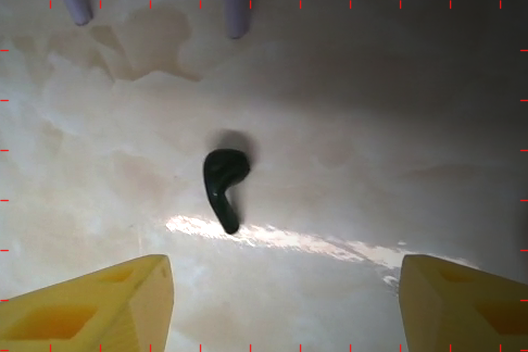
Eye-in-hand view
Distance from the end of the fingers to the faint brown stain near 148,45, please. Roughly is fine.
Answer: Approximately 0.10 metres
